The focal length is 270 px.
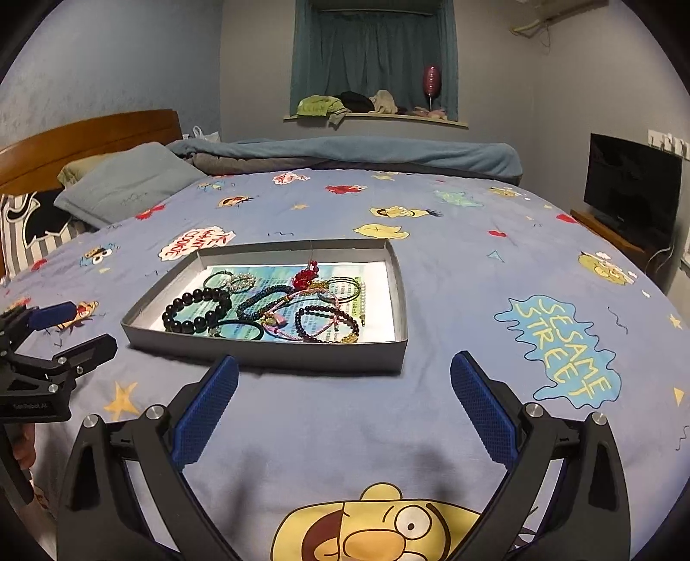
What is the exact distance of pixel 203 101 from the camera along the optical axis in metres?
1.671

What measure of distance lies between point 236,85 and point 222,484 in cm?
276.5

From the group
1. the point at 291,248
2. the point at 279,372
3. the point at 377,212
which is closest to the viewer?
the point at 279,372

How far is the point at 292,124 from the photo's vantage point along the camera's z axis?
6.693 feet

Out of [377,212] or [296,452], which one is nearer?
[296,452]

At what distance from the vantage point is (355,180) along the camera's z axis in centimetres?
90.2

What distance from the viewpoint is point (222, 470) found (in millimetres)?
128

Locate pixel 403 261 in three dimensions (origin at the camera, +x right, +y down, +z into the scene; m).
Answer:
(0.084, -0.030, 0.357)

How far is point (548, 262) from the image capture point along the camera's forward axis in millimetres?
343

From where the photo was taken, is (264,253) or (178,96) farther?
(178,96)

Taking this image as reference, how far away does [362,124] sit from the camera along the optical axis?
78.39 inches

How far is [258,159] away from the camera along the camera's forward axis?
3.691 ft

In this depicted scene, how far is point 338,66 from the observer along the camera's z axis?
2.115 meters

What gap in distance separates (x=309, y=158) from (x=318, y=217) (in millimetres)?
715

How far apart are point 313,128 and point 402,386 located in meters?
2.371

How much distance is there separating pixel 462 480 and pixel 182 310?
1.086 ft

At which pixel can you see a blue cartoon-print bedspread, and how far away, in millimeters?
(453,242), 415 millimeters

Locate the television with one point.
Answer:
[634, 190]

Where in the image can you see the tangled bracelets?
(302, 311)

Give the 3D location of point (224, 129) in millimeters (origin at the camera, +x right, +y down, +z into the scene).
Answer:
(-1134, -1486, 2076)
